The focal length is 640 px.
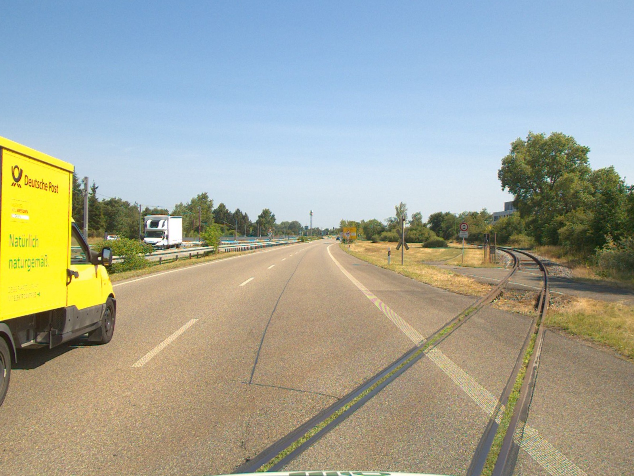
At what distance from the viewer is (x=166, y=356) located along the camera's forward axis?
7608mm

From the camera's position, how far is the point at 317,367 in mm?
7015

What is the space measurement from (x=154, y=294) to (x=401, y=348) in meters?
8.03

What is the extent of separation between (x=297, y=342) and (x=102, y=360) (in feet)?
8.36

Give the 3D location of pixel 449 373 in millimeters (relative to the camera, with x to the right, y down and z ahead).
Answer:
(1429, 1386, 6918)

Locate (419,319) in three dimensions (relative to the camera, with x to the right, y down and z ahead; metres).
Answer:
(1.78, 1.35, 11.22)

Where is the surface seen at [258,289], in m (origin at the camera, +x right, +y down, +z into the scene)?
(-1.50, 1.27, 16.43)

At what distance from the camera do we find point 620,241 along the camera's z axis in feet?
126

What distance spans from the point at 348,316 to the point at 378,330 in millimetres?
1664

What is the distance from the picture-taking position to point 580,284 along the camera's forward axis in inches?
758

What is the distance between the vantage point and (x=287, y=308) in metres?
12.6

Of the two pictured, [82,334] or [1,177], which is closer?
[1,177]

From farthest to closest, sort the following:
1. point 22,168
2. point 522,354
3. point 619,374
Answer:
point 522,354
point 619,374
point 22,168

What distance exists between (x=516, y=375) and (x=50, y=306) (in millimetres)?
4941

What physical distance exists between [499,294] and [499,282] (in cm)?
315

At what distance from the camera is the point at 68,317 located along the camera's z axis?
6964 millimetres

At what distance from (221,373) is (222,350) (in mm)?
1311

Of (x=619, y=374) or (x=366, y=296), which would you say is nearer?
(x=619, y=374)

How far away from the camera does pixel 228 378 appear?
6532mm

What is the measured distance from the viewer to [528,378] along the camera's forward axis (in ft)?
22.3

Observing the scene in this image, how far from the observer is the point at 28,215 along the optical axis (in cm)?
582

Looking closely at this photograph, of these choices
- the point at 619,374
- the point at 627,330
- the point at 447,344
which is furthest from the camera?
the point at 627,330

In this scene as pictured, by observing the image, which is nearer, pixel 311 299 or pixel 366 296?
pixel 311 299
